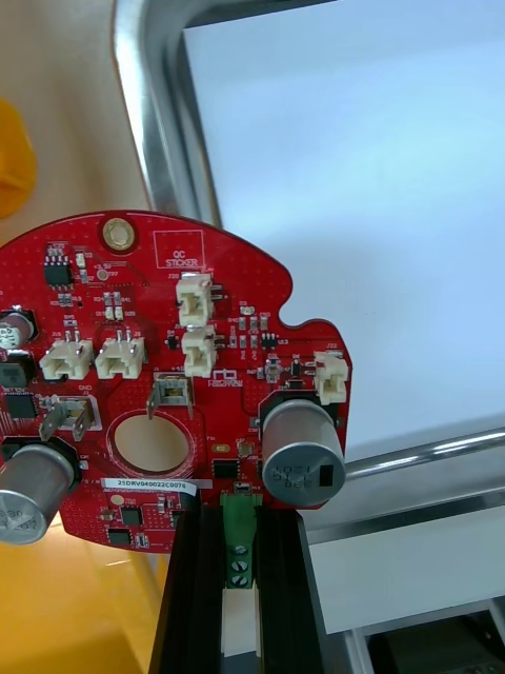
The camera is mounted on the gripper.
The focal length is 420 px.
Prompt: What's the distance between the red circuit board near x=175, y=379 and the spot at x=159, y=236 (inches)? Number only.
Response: 1.2

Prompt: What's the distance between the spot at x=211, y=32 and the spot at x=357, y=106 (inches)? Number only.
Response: 2.5

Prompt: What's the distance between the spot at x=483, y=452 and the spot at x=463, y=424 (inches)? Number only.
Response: 0.7

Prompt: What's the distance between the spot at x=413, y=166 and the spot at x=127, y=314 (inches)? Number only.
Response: 5.9

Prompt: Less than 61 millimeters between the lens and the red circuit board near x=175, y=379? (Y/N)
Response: N

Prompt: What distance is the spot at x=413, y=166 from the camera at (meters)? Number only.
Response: 0.179

